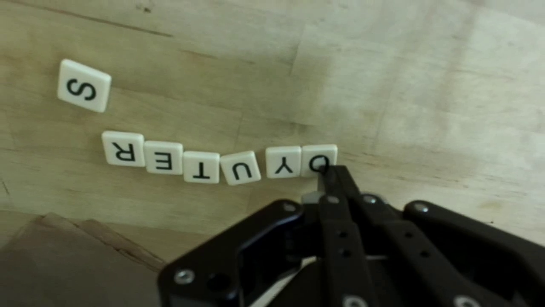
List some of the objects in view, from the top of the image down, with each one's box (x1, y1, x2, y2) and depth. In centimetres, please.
- white letter tile: [57, 59, 112, 113], 13.3 cm
- white letter tile: [102, 131, 145, 167], 15.4 cm
- white letter tile: [144, 141, 183, 175], 15.9 cm
- white letter tile: [301, 145, 338, 177], 16.6 cm
- white letter tile: [266, 146, 301, 178], 16.6 cm
- white letter tile: [220, 151, 261, 185], 16.6 cm
- white letter tile: [183, 151, 220, 184], 16.4 cm

